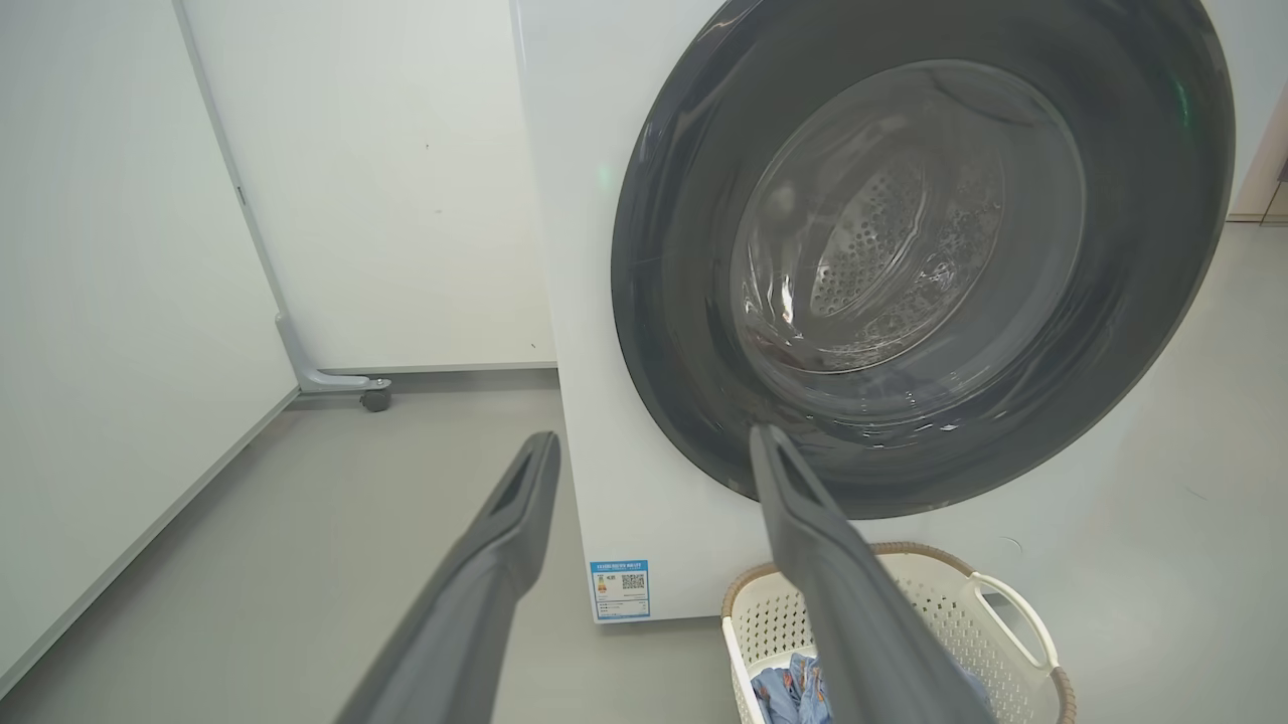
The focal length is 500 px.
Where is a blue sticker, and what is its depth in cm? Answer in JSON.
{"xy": [619, 576], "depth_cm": 57.2}
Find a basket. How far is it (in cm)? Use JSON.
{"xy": [941, 584], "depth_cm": 55.6}
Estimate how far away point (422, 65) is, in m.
0.813
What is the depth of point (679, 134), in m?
0.335
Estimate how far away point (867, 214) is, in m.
0.434
